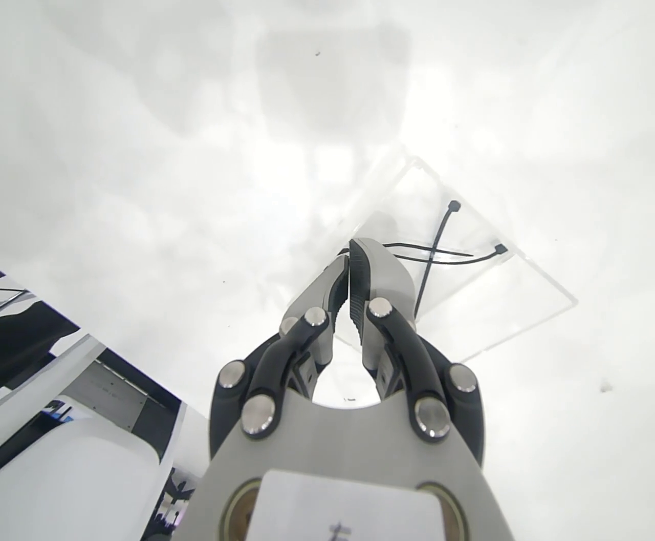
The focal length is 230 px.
* **measured depth of the surface at (x=82, y=456):** 252 mm
* **distance camera to the surface at (x=81, y=243):** 174 mm
* **nearer the camera, the surface at (x=265, y=66) or the surface at (x=86, y=455):** the surface at (x=265, y=66)
* **the surface at (x=584, y=234) z distance from camera:** 124 mm
* **depth to the surface at (x=307, y=292):** 99 mm
* **depth of the surface at (x=346, y=20):** 95 mm
